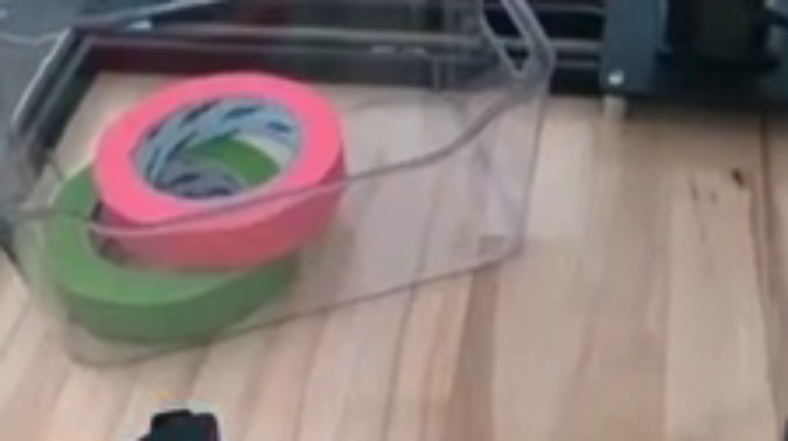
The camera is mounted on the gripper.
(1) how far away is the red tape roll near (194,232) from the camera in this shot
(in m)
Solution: 0.509 m
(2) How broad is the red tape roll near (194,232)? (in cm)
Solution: 12.0 cm
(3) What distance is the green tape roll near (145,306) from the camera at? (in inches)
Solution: 20.3 in
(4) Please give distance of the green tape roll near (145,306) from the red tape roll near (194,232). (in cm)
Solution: 4.1 cm
